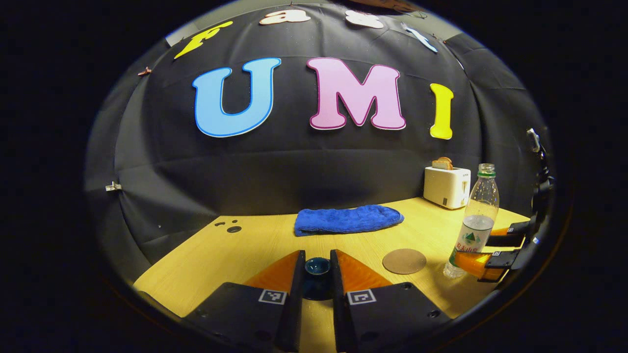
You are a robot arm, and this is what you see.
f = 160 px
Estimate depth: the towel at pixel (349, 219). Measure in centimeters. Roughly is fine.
About 50 cm from the camera.
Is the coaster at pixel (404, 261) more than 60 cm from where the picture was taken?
Nope.
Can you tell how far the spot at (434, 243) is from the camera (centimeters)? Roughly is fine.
It's about 29 cm away.
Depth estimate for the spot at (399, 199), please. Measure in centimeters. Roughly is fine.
About 62 cm.
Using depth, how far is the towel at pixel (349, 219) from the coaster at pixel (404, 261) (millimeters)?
Somewhere around 265 mm.
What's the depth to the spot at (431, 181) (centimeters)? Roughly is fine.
55 cm.
